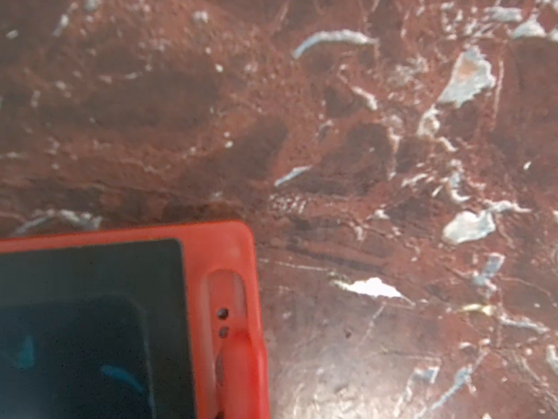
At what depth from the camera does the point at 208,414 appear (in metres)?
0.10

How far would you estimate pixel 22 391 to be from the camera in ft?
0.28

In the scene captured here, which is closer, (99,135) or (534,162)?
(99,135)

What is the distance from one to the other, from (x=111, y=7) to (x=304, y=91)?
0.04m

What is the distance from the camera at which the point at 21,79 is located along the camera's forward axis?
0.09 metres

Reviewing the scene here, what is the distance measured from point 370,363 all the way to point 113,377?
2.33 inches

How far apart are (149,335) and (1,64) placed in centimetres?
5.7

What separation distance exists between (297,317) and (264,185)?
0.096ft

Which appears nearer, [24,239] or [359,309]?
[24,239]

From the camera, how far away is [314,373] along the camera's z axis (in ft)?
0.34

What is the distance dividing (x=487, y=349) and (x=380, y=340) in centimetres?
2.9

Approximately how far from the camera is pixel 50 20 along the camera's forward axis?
0.284ft

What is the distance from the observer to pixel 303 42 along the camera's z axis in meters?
0.10

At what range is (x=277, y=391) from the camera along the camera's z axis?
0.10m

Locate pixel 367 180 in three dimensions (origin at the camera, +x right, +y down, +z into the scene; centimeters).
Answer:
(1.9, -0.6, 10.5)

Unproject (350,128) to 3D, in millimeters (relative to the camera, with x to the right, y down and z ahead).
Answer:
(15, -16, 103)

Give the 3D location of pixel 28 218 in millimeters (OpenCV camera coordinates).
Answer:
(-50, 2, 88)

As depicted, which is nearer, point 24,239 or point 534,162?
point 24,239

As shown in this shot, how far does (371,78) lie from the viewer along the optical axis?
0.338 feet

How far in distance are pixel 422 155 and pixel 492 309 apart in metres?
0.04

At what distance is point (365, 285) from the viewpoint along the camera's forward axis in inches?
4.20
